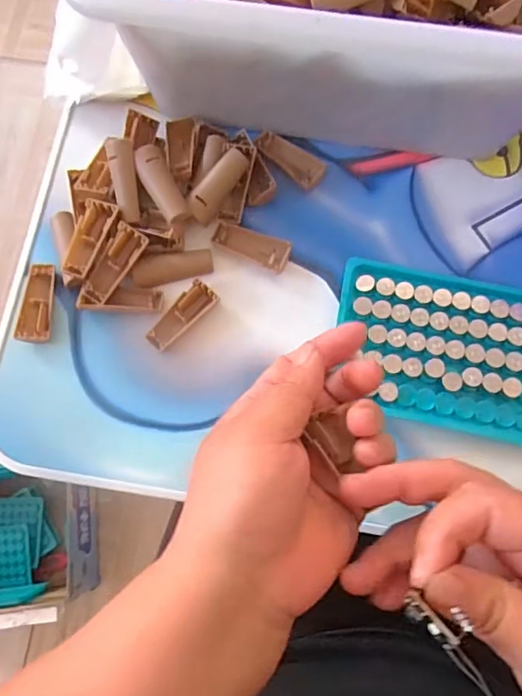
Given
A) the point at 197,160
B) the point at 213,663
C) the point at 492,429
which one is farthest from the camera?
the point at 197,160

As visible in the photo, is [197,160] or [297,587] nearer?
[297,587]

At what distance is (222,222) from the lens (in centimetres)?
35.3

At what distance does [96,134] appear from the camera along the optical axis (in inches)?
15.20

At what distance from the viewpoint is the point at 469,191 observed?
36.5 cm

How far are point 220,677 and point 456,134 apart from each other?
12.74 inches

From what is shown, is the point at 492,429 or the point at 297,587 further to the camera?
the point at 492,429

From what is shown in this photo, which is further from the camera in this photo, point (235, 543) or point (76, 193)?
point (76, 193)

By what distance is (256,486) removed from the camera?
0.210m

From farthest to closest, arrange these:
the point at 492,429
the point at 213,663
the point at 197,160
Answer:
the point at 197,160, the point at 492,429, the point at 213,663

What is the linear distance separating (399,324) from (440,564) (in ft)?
0.523

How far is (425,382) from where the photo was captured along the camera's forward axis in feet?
1.061

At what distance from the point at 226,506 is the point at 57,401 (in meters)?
0.165

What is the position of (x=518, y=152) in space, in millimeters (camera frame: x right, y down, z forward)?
(172, -130, 369)

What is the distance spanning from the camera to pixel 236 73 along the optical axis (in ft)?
1.090

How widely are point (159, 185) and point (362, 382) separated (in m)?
0.179

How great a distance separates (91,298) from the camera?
1.103 ft

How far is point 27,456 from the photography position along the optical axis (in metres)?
0.320

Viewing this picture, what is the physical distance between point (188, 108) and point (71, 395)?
0.201 meters

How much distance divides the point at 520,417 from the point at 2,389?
1.006ft

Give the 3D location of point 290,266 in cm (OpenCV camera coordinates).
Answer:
(1.9, -5.2, 35.1)

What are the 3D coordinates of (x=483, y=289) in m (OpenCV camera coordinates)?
(0.135, -0.035, 0.335)

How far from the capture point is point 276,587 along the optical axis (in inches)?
8.27
